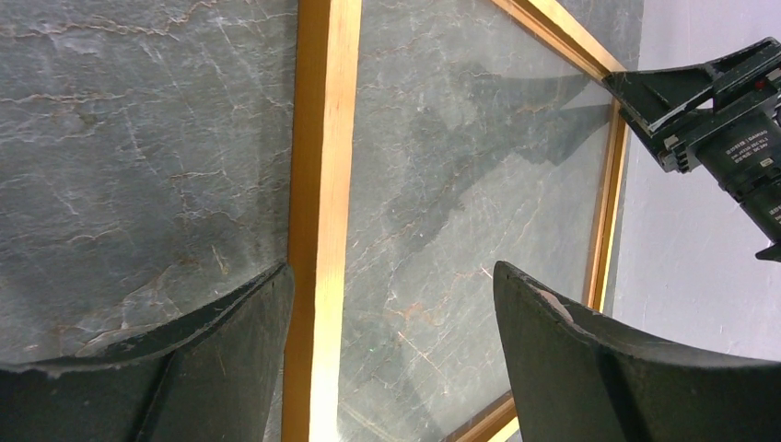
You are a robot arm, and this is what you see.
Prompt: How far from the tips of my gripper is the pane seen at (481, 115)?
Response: 154 millimetres

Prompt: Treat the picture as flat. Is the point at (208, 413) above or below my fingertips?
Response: below

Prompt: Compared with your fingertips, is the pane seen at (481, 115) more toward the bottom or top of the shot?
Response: top

